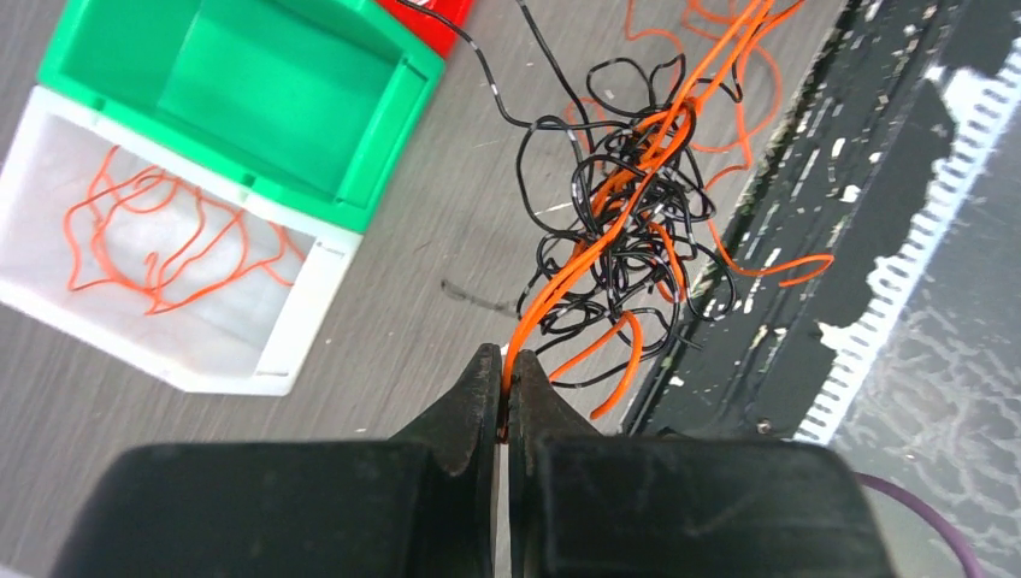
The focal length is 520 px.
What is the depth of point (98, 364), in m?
0.374
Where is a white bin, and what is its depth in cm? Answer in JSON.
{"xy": [224, 346], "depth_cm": 34.9}
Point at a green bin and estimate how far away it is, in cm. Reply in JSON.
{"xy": [275, 87], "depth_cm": 35.0}
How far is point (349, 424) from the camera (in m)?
0.379
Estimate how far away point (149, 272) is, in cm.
35.6
